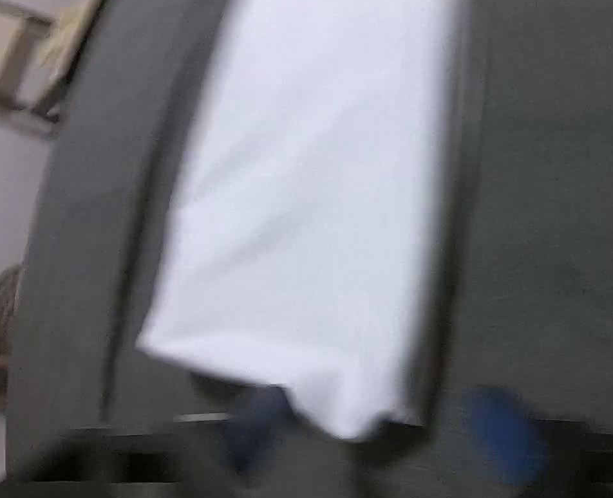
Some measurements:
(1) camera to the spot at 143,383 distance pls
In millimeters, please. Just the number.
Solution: 364
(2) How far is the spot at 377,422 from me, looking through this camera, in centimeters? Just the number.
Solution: 20.5
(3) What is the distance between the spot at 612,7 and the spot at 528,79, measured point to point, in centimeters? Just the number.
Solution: 6.1
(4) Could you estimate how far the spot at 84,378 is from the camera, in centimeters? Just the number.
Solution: 45.5
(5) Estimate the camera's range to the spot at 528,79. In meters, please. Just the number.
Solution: 0.201
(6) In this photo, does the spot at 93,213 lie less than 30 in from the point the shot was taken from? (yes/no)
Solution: yes
